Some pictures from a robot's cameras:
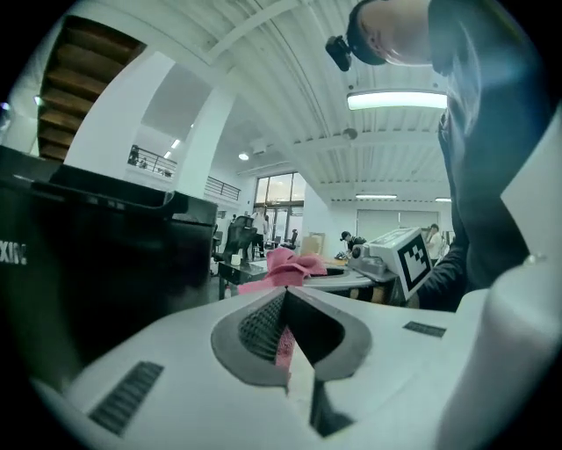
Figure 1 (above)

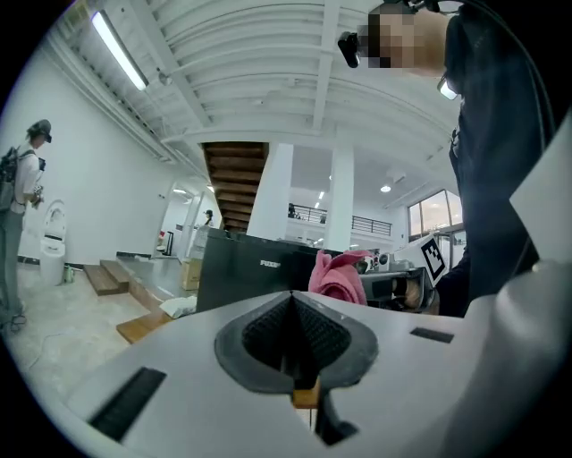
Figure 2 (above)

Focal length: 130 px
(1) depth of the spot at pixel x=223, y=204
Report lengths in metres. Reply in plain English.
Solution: Looks like 3.12 metres.
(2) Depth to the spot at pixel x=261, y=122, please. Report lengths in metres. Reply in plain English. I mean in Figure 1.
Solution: Looks like 1.62 metres.
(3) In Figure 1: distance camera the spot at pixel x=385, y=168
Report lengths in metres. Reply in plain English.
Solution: Close to 2.56 metres.
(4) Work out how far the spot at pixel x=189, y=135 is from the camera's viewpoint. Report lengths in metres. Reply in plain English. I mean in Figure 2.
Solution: The depth is 1.73 metres.
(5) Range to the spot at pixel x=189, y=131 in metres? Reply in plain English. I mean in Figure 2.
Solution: It's 1.71 metres away.
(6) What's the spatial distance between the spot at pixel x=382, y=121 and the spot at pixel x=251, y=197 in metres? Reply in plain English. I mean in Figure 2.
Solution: About 2.72 metres, straight-line.
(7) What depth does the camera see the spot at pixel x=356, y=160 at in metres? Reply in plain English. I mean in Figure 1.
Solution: About 2.57 metres.
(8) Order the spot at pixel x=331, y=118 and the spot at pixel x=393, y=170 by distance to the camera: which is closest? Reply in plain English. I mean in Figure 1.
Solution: The spot at pixel x=331, y=118, I think.
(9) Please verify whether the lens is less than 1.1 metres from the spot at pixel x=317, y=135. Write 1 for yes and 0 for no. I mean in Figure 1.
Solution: 0
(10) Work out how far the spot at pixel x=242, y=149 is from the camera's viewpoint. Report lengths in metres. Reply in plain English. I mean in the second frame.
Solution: 2.12 metres or so.
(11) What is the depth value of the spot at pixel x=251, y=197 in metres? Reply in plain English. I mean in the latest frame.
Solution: Close to 2.91 metres.
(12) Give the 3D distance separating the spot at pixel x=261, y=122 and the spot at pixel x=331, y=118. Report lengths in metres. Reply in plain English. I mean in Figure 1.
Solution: They're about 1.05 metres apart.
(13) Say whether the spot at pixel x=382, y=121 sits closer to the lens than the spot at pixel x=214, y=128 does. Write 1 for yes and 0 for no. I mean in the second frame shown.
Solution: 1
